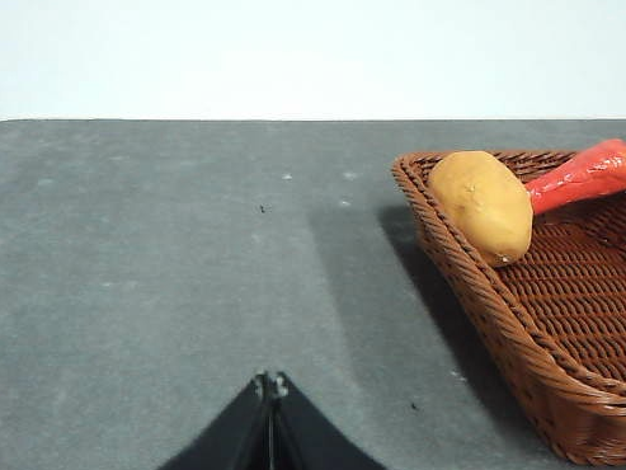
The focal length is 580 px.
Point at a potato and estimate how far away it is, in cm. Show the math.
Position in the image: (485, 201)
Endpoints: (445, 156), (527, 248)
Apparent size = √((527 - 445)² + (248 - 156)²) = 123 px
Physical size ≈ 8.5 cm
Distance = focal length · physical size / apparent size = 580 · 8.5 / 123 = 40.1 cm
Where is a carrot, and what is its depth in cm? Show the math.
Position in the image: (605, 169)
Endpoints: (576, 154), (591, 197)
Apparent size = √((591 - 576)² + (197 - 154)²) = 46 px
Physical size ≈ 3.4 cm
Distance = focal length · physical size / apparent size = 580 · 3.4 / 46 = 42.9 cm
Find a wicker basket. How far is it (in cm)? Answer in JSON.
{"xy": [570, 322], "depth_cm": 34.8}
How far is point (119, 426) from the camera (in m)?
0.284
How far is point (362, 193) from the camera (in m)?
0.541
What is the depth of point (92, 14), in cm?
65.6
